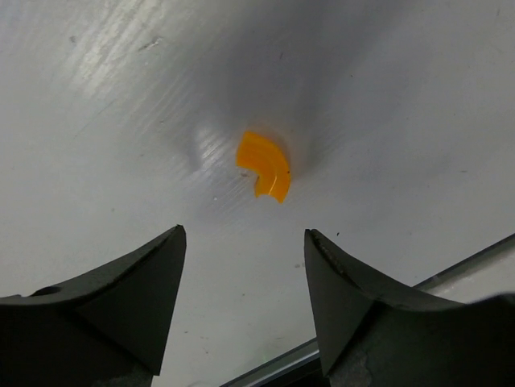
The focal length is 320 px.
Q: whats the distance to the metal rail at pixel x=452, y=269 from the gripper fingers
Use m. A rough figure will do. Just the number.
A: 0.18
